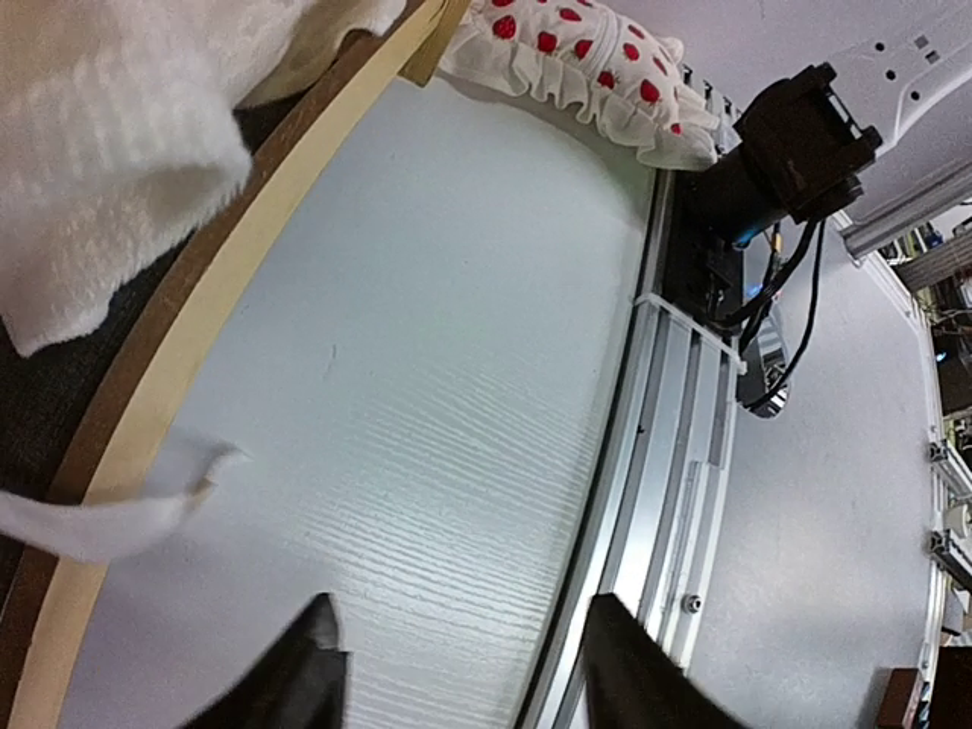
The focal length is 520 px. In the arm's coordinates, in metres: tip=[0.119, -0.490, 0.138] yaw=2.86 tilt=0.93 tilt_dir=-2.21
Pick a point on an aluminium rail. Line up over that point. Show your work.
Aluminium rail: at (684, 457)
Spot straight below the gripper: (343, 588)
Gap right in the picture ~ 0.188 m
Gap up in the picture ~ 0.069 m
Picture right, in the arm's axes = (cos(yaw), sin(yaw)) = (cos(2.86), sin(2.86)) = (-0.961, 0.278)
Picture up, in the arm's axes = (-sin(yaw), cos(yaw)) = (-0.278, -0.961)
Move = gap right * picture right + gap up * picture up = 0.188 * (-0.961, 0.278) + 0.069 * (-0.278, -0.961) = (-0.200, -0.014) m
Target = tip + move = (0.119, -0.490) + (-0.200, -0.014) = (-0.081, -0.504) m
Distance to move = sqrt((-0.200)**2 + (-0.014)**2) = 0.200 m
Lined up to begin with (within 0.02 m)? 0.200 >= 0.02, so no
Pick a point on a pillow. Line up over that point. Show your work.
Pillow: at (577, 67)
Spot straight below the gripper: (343, 588)
Gap right in the picture ~ 0.118 m
Gap up in the picture ~ 0.335 m
Picture right, in the arm's axes = (cos(yaw), sin(yaw)) = (cos(2.86), sin(2.86)) = (-0.961, 0.278)
Picture up, in the arm's axes = (-sin(yaw), cos(yaw)) = (-0.278, -0.961)
Move = gap right * picture right + gap up * picture up = 0.118 * (-0.961, 0.278) + 0.335 * (-0.278, -0.961) = (-0.207, -0.289) m
Target = tip + move = (0.119, -0.490) + (-0.207, -0.289) = (-0.088, -0.779) m
Distance to move = sqrt((-0.207)**2 + (-0.289)**2) = 0.355 m
Lined up to begin with (within 0.02 m)? 0.355 >= 0.02, so no
